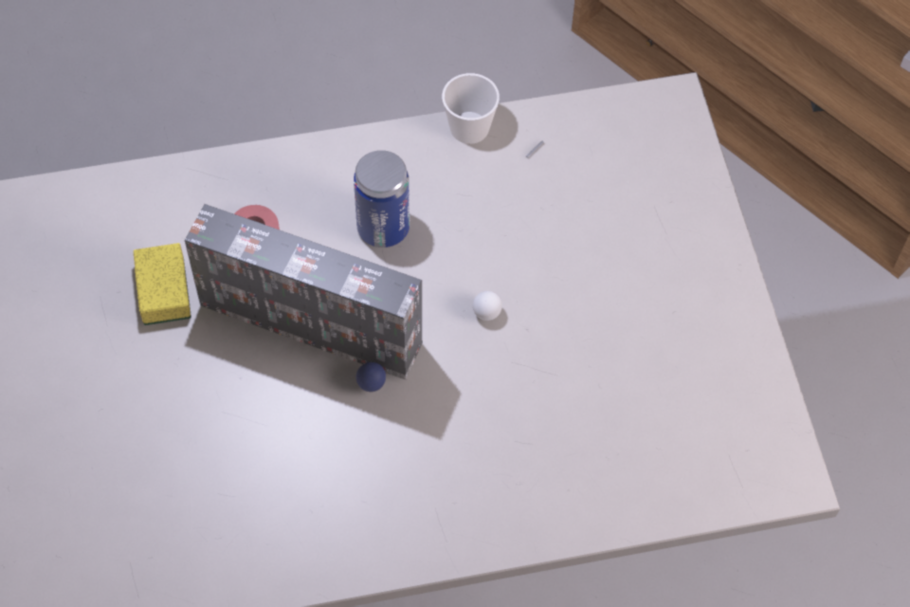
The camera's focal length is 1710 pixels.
Q: Can you tell how far the sponge at (161, 284) is from the camera?
A: approx. 2.31 metres
Q: Checking: how far is the sponge at (161, 284) from the jar at (382, 198)?
A: approx. 0.32 metres
Q: Give the depth of the box at (306, 290) relative to the camera.
A: approx. 2.17 metres
Q: What's the distance from my viewpoint to the ball at (487, 305)?
A: approx. 2.30 metres
Q: How much distance separates the camera from the jar at (382, 198)?
A: approx. 2.27 metres
Q: depth of the spot at (598, 406)
A: approx. 2.27 metres
Q: Can you tell how far the spot at (392, 202) is from the camera?
A: approx. 2.28 metres
